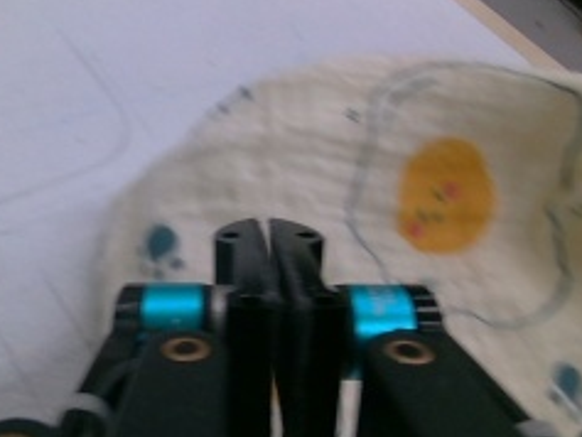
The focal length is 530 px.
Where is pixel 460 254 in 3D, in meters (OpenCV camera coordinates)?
(0.062, 0.014, 0.212)

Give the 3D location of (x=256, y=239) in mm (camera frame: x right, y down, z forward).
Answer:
(-7, 4, 98)

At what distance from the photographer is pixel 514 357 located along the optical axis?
20.1 cm

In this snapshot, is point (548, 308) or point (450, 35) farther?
point (450, 35)

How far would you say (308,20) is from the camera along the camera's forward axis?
323 millimetres

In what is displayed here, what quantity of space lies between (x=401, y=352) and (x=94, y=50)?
20.1cm

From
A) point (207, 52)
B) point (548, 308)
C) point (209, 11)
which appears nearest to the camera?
point (548, 308)

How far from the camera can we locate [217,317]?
0.08 meters

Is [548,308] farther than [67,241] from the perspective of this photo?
Yes

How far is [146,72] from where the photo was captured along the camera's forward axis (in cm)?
22.9

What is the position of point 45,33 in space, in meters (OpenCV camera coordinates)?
(-0.104, -0.079, 0.216)

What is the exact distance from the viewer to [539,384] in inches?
7.76

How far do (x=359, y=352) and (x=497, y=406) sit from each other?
0.068 feet

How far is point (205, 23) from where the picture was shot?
273 mm

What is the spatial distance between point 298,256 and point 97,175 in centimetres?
11.5

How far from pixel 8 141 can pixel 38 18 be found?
0.08 metres

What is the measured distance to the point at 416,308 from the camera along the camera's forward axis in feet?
0.27

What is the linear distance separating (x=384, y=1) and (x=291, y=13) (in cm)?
9.8

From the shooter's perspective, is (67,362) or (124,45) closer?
(67,362)

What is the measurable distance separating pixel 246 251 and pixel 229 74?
178 millimetres

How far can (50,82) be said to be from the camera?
0.653ft

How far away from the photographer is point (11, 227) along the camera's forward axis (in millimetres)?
154

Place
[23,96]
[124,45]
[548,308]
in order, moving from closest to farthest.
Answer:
[23,96] < [548,308] < [124,45]
